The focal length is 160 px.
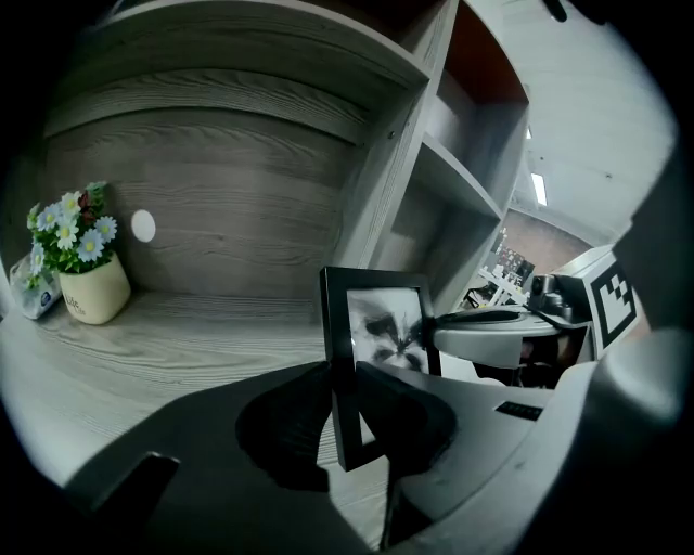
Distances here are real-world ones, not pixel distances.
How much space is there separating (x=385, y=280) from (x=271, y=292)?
0.737 ft

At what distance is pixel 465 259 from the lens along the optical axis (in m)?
0.292

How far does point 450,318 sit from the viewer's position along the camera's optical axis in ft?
0.457

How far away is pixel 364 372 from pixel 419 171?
25.5 centimetres

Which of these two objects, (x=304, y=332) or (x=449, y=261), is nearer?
(x=304, y=332)

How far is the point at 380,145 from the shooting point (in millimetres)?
147

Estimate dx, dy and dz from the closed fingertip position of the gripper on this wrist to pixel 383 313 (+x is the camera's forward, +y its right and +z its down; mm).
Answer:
(17, 21, -26)

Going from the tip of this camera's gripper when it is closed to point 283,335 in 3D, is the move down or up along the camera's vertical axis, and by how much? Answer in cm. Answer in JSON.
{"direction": "down", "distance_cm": 2.8}

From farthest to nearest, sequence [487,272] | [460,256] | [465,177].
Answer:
[487,272], [460,256], [465,177]

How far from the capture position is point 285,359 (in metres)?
0.191

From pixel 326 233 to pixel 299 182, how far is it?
0.091m

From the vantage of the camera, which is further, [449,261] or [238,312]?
[449,261]

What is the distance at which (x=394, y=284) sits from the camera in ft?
0.434

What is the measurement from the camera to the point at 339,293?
0.379ft

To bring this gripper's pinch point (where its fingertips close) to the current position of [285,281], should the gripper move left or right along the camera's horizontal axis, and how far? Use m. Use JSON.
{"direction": "left", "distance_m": 0.116}

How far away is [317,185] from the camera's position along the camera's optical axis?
0.724 ft

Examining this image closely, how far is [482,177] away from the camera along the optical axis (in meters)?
0.247

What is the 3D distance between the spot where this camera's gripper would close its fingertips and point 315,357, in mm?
122

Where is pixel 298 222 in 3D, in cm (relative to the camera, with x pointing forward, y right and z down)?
(24.0, -7.4, -8.9)

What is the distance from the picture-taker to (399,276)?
0.445ft

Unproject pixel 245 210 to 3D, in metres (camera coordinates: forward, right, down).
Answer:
(0.201, -0.144, -0.099)

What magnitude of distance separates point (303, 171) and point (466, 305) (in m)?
3.397

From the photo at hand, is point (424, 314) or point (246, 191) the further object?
point (246, 191)

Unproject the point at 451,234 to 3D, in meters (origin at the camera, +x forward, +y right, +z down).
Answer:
(0.322, 0.235, -0.101)

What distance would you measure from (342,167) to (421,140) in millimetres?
139

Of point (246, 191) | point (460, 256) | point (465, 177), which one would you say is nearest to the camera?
point (465, 177)

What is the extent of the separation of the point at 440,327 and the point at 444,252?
26.8 centimetres
